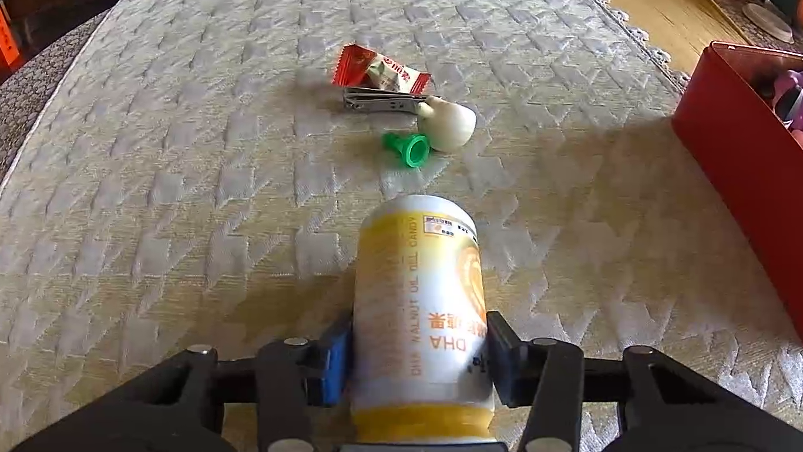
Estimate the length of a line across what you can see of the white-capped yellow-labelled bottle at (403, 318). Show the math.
Actual size ≈ 4.0 cm
Edges: (353, 318), (485, 318)
Size in the image = 485 - 353 = 132 px
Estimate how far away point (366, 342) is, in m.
0.12
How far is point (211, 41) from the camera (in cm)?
31.4
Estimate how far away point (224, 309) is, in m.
0.17
